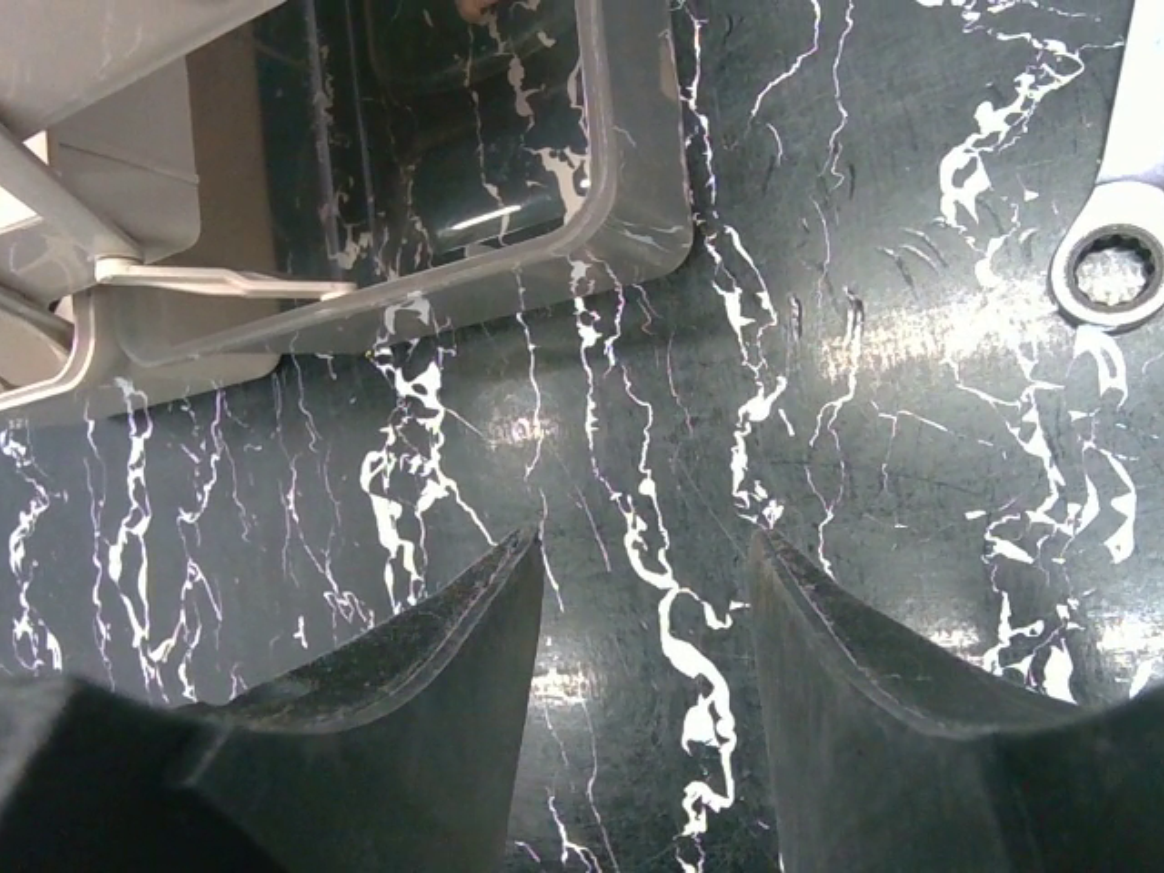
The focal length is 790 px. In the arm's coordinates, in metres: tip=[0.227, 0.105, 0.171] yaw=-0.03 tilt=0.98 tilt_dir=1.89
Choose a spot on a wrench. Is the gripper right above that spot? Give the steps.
Wrench: pixel (1124, 213)
Where the gripper would land: (820, 499)
Error right in the picture ~ 0.099 m
Error up in the picture ~ 0.090 m
Picture right, in the arm's axes = (cos(yaw), sin(yaw)) = (cos(-0.03), sin(-0.03)) = (1.000, -0.030)
Picture up, in the arm's axes = (-sin(yaw), cos(yaw)) = (0.030, 1.000)
Move = error right * picture right + error up * picture up = 0.099 * (1.000, -0.030) + 0.090 * (0.030, 1.000) = (0.102, 0.087) m
Target = tip + move = (0.227, 0.105) + (0.102, 0.087) = (0.329, 0.192) m
Length of the move = sqrt(0.102**2 + 0.087**2) = 0.134 m
Lined up (within 0.02 m)? 0.134 >= 0.02, so no
